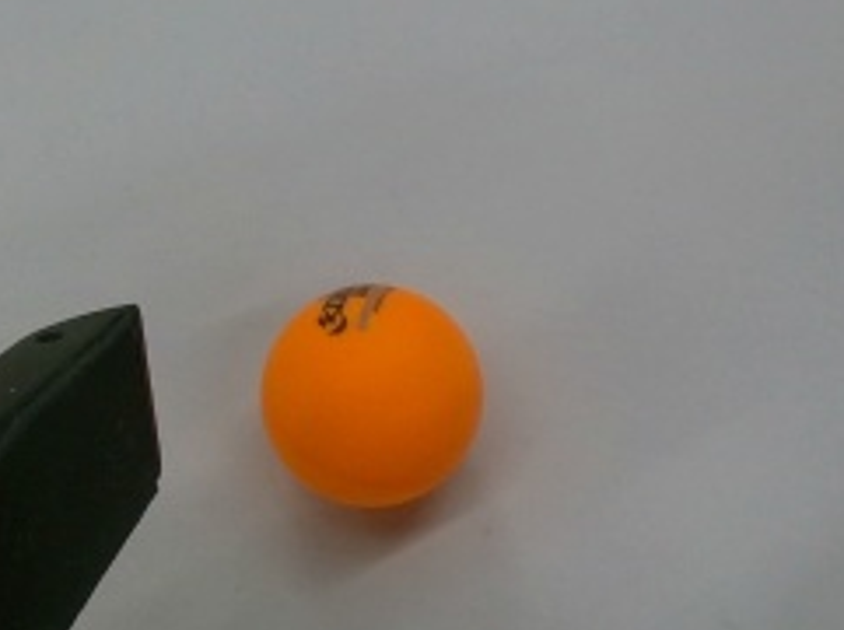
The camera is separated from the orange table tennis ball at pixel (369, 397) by 12.4 cm.
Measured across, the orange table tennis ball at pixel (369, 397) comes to 3.7 cm.
